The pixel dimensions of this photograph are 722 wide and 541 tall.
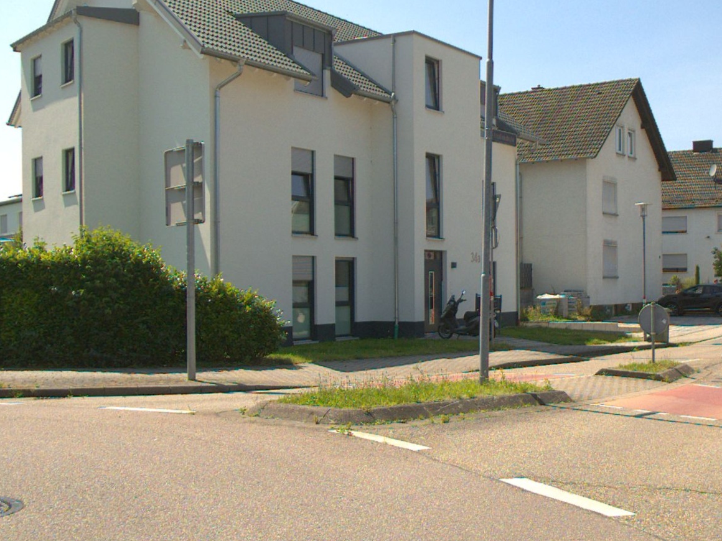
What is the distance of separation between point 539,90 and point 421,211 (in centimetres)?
2337

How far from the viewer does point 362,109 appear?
30.0m

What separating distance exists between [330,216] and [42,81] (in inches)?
358

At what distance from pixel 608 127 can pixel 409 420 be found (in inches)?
1400

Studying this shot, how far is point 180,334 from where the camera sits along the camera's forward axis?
2002 centimetres

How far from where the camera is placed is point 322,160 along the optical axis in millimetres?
28416

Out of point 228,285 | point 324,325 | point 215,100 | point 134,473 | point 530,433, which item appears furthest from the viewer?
point 324,325

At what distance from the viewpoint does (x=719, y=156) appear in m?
77.0

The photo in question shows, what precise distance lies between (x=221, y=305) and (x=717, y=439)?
11.8 m

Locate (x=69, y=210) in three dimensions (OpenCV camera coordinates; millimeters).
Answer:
(-7911, -1554, 28137)

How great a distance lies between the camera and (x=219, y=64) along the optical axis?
2455cm

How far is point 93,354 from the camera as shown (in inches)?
755

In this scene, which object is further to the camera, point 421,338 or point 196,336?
point 421,338

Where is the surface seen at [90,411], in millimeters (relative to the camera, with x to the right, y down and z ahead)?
(-3402, 1694, 12991)

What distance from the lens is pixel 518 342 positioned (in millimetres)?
28578

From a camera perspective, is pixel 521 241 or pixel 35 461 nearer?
pixel 35 461

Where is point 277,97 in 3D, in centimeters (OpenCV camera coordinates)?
(-218, -436, 2686)

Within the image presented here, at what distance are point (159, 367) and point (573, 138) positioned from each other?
29.9m

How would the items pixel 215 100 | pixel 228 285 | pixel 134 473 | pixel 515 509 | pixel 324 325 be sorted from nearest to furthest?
1. pixel 515 509
2. pixel 134 473
3. pixel 228 285
4. pixel 215 100
5. pixel 324 325

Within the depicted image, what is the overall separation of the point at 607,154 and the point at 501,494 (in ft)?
134

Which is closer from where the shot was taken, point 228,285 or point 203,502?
point 203,502

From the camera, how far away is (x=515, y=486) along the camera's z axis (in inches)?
308

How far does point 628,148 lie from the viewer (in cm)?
4905
